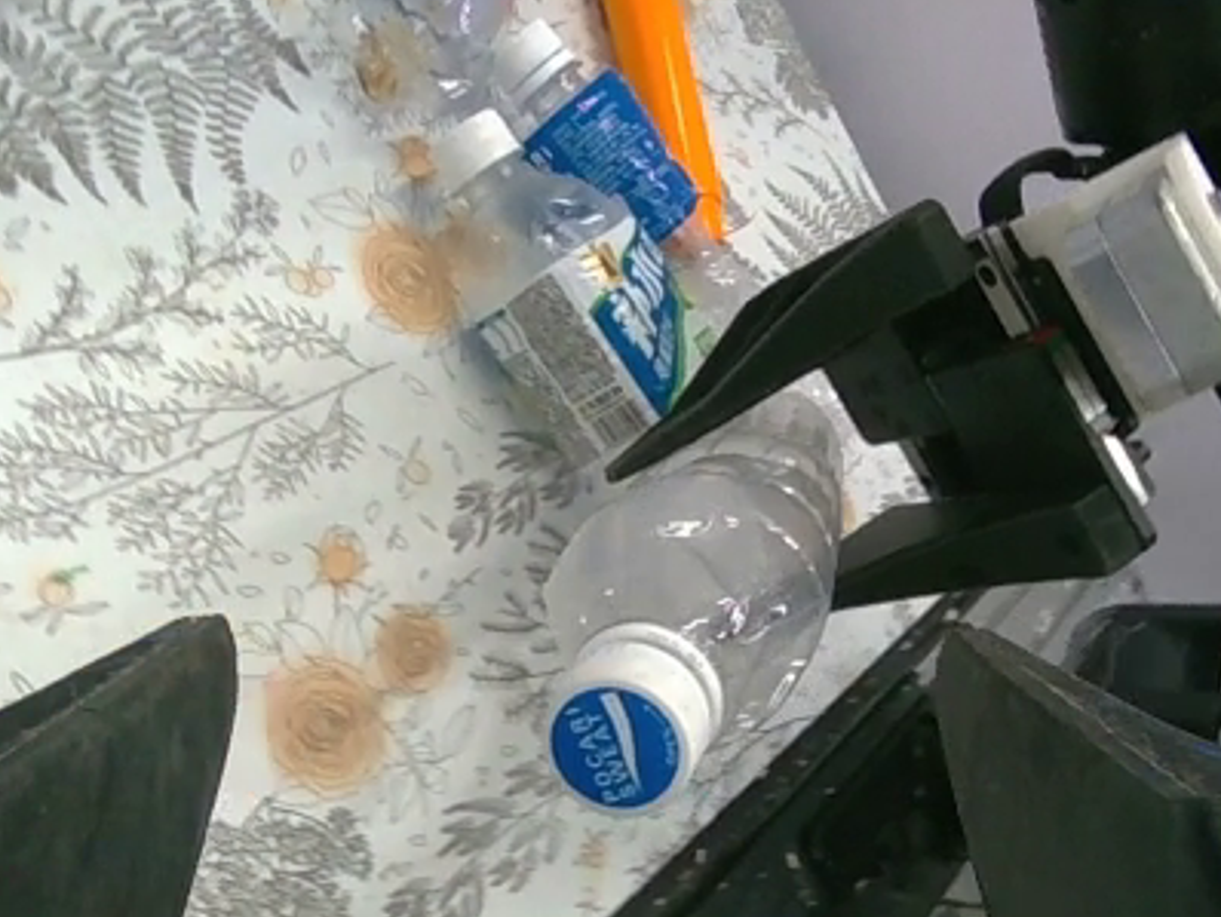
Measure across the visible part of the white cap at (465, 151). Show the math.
Real size ≈ 3.0 cm
Edge pixels: (436, 169), (506, 126)
Apparent size = √((506 − 436)² + (169 − 126)²) = 82 px
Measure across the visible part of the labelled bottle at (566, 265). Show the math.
Real size ≈ 6.9 cm
Edge pixels: (478, 331), (631, 218)
Apparent size = √((631 − 478)² + (331 − 218)²) = 190 px
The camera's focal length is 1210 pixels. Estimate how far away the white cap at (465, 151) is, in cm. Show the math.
Depth = focal length × real size / apparent size = 1210 × 3.0 / 82 = 44.3 cm
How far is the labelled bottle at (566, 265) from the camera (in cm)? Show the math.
Depth = focal length × real size / apparent size = 1210 × 6.9 / 190 = 43.9 cm
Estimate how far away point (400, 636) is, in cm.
39.6
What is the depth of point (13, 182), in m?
0.356
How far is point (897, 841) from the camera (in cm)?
52.4
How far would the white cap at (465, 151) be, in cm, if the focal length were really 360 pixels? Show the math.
Depth = focal length × real size / apparent size = 360 × 3.0 / 82 = 13.2 cm
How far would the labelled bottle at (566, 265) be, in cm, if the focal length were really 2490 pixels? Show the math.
Depth = focal length × real size / apparent size = 2490 × 6.9 / 190 = 90.4 cm
